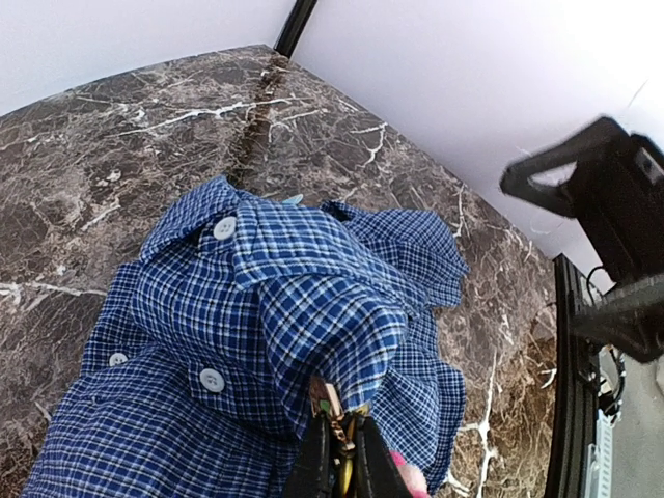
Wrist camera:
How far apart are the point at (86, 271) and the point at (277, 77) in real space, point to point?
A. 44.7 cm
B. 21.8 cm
A
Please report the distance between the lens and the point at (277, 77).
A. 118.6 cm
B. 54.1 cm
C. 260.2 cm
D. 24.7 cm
B
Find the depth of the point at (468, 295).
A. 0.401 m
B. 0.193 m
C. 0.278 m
A
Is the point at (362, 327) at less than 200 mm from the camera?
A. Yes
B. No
A
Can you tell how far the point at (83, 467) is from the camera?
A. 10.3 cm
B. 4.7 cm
A
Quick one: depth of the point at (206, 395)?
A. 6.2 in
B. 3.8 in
A
